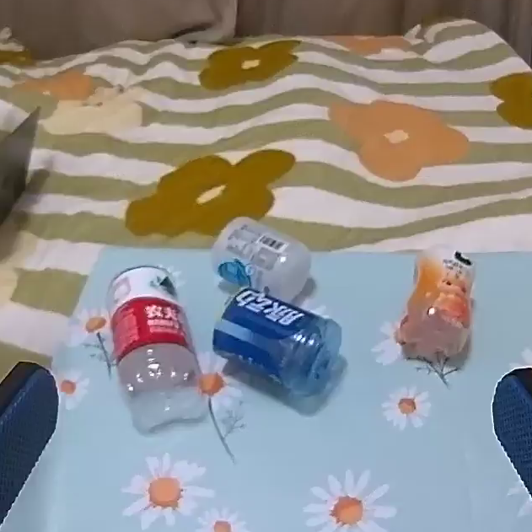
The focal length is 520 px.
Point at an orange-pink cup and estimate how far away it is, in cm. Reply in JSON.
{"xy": [438, 305], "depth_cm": 40.1}
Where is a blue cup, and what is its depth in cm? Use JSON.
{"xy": [278, 346], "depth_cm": 38.1}
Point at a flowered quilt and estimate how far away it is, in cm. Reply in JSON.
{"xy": [282, 143], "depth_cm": 98.5}
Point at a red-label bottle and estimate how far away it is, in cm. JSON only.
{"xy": [153, 354], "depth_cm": 37.5}
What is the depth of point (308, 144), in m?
0.968
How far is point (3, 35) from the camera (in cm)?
157.9
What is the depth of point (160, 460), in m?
0.363
